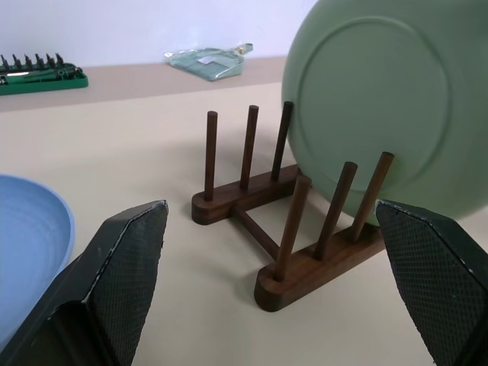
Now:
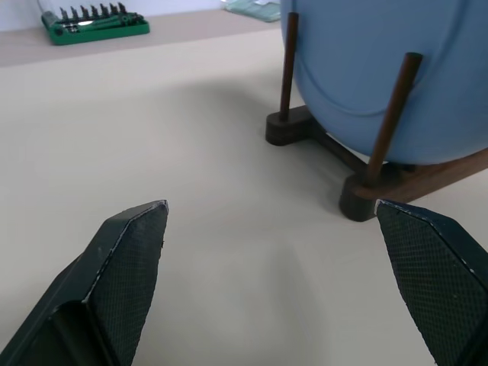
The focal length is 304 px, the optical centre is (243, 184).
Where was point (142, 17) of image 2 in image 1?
[80, 70]
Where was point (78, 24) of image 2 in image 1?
[8, 75]
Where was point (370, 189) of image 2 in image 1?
[278, 282]
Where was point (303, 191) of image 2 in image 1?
[221, 279]
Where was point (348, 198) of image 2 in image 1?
[260, 291]
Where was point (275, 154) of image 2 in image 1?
[200, 234]
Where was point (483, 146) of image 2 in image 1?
[371, 247]
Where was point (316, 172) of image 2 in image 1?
[236, 256]
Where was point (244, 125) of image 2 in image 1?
[171, 201]
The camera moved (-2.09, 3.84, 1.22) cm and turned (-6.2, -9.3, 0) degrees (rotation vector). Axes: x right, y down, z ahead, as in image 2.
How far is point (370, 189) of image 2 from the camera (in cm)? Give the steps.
Same point in image 1: (278, 282)
Lens distortion: small
With the camera's turn undone = (278, 282) rotated by (6.2, 9.3, 0) degrees = (328, 249)
Disparity in y = 249 - 189 = 60 px
Pixels from centre = 249 - 184 = 65 px
Depth = (focal length * move down - pixels from centre * move ahead) / disparity = (304 * 3.84 - 65 * 1.22) / 60 = (1167.36 - 79.3) / 60 = 1088.06 / 60 = 18.1 cm
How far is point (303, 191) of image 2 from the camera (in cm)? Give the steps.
Same point in image 1: (221, 279)
Lens distortion: small
With the camera's turn undone = (221, 279) rotated by (6.2, 9.3, 0) degrees = (270, 244)
Disparity in y = 244 - 191 = 53 px
Pixels from centre = 244 - 184 = 60 px
Depth = (focal length * move down - pixels from centre * move ahead) / disparity = (304 * 3.84 - 60 * 1.22) / 53 = (1167.36 - 73.2) / 53 = 1094.16 / 53 = 20.6 cm
